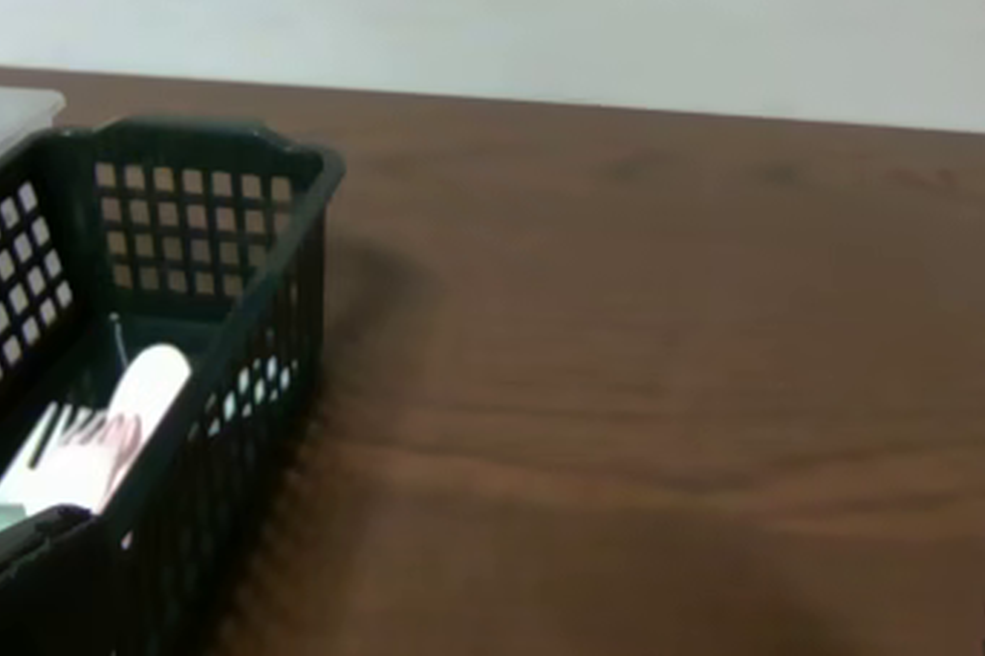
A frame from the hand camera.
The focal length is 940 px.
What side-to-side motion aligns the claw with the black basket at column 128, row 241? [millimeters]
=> Something like 171 millimeters left.
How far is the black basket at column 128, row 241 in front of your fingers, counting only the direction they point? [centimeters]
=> Roughly 27 centimeters ahead of the tips.
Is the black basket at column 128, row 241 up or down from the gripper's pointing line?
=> Move down.
